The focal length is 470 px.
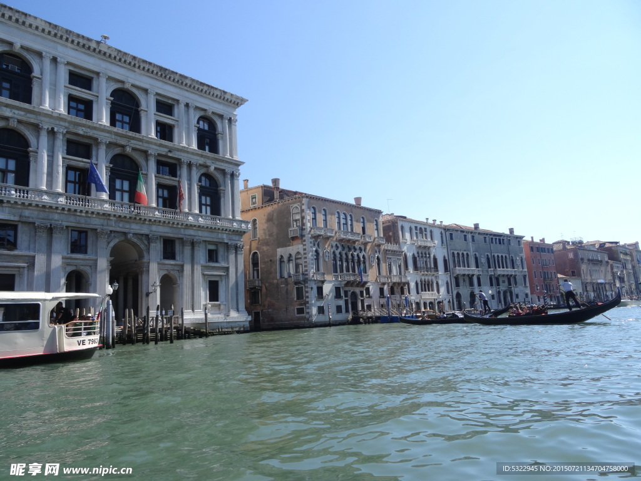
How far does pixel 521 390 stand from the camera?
686cm

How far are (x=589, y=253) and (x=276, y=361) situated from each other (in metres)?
70.7

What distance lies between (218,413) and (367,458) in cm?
275

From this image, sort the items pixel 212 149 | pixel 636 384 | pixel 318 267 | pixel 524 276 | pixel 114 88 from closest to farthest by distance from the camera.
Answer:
pixel 636 384 < pixel 114 88 < pixel 212 149 < pixel 318 267 < pixel 524 276

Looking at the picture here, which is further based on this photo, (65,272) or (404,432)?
(65,272)

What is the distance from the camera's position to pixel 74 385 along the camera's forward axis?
928 cm

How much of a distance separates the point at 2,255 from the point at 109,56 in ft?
38.7

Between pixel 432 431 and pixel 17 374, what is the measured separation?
34.4 ft

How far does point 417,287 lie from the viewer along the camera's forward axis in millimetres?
45094

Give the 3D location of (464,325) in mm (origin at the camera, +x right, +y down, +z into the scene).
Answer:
(8244, 4846, 27031)

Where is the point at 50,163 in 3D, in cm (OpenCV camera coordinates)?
(-1263, -362, 2212)

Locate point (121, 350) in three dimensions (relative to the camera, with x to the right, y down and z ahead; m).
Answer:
(-7.40, 4.09, 17.62)

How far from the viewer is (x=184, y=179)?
27375 millimetres

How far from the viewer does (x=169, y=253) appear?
26.2 metres

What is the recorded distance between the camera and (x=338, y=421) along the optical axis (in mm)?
5629

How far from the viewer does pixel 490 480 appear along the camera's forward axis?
12.2 ft

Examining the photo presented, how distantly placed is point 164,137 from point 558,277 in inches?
2193

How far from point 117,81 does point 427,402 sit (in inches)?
994

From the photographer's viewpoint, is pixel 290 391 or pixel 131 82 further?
pixel 131 82

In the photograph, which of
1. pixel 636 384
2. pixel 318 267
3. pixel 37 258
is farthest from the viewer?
pixel 318 267

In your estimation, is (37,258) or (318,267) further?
(318,267)

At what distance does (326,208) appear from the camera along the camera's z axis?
37.8 meters

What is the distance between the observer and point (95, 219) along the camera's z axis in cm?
2284
